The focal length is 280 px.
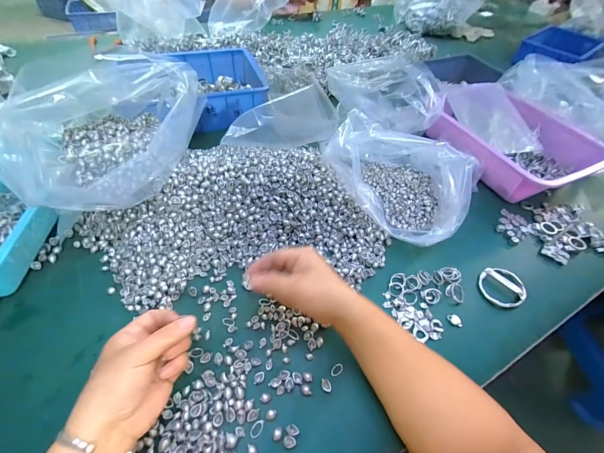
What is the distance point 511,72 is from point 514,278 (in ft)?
1.735

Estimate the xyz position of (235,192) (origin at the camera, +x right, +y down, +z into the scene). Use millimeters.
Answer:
(-101, -52, 420)

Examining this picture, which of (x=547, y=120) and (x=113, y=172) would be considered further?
(x=547, y=120)

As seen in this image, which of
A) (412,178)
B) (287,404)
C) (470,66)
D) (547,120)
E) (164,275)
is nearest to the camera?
(287,404)

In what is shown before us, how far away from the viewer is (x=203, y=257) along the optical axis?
1.305 feet

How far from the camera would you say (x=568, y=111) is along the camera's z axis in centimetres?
54.2

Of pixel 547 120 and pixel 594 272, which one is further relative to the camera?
pixel 547 120

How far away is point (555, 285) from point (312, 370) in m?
0.365

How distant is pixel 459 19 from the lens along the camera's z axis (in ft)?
3.264

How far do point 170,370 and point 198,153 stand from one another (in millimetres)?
320

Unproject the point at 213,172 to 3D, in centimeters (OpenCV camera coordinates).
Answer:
(-13.3, -8.2, 41.6)

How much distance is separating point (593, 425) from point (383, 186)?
109.5 centimetres

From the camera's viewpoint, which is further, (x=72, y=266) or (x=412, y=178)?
(x=412, y=178)

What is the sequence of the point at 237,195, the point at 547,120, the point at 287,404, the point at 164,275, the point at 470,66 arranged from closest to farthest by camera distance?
the point at 287,404 < the point at 164,275 < the point at 237,195 < the point at 547,120 < the point at 470,66

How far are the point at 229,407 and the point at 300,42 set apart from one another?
0.950m

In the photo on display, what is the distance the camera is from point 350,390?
312mm

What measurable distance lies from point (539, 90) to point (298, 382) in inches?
28.11

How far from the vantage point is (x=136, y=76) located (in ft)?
1.479

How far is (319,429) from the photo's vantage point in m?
0.287

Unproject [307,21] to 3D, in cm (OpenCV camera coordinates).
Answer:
(1.8, -74.7, 100.6)

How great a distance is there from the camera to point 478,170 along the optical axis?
0.490m

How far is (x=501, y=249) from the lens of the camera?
432 millimetres

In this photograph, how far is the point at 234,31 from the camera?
799 millimetres
